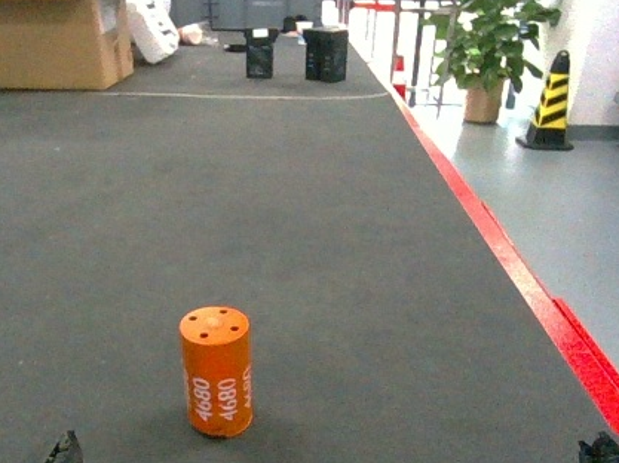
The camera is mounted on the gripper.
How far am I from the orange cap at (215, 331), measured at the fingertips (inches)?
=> 10.6 inches
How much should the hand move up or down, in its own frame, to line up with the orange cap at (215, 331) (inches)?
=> 5.4 inches down
